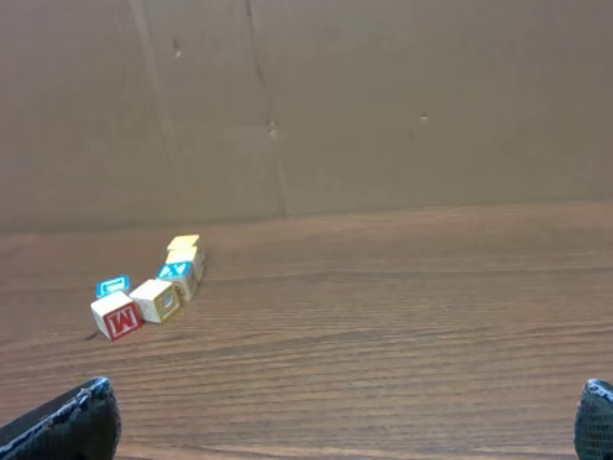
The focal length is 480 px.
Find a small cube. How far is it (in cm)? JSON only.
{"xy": [154, 296], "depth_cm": 44.6}
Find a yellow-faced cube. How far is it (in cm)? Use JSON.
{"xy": [190, 255], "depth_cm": 51.2}
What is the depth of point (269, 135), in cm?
60.8
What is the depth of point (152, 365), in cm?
40.1
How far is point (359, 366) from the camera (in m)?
0.37
